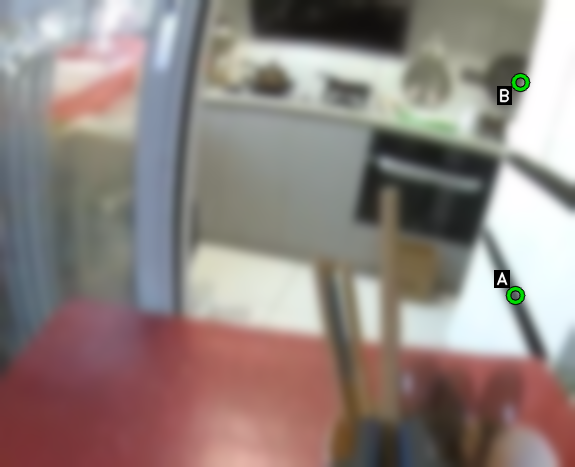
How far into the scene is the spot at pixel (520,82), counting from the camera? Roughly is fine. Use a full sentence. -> The distance from the camera to the spot at pixel (520,82) is 2.0 metres.
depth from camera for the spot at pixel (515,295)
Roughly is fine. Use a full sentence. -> Measured from the camera, the spot at pixel (515,295) is 0.9 metres away.
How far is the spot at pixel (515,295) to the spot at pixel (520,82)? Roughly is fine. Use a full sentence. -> Between the spot at pixel (515,295) and the spot at pixel (520,82), the distance is 1.7 metres.
